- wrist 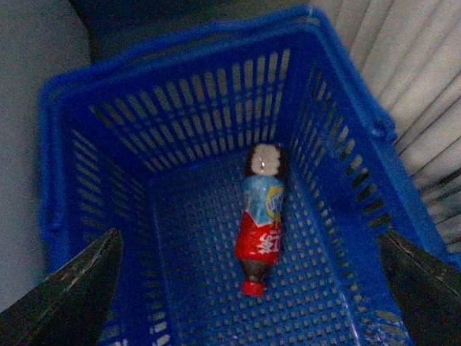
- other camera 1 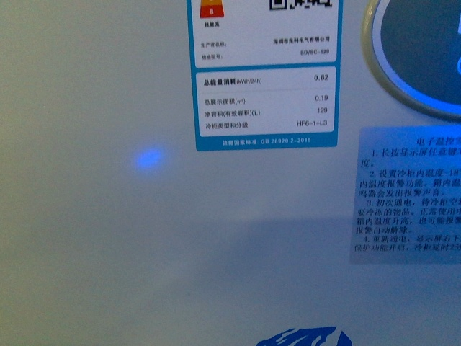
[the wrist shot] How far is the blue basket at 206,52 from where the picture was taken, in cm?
around 34.1 centimetres

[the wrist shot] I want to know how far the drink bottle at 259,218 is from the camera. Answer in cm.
around 46.3 centimetres

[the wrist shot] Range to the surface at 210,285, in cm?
around 48.5 centimetres

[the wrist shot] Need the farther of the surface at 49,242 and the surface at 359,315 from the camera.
the surface at 359,315

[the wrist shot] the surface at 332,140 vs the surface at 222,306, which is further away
the surface at 222,306

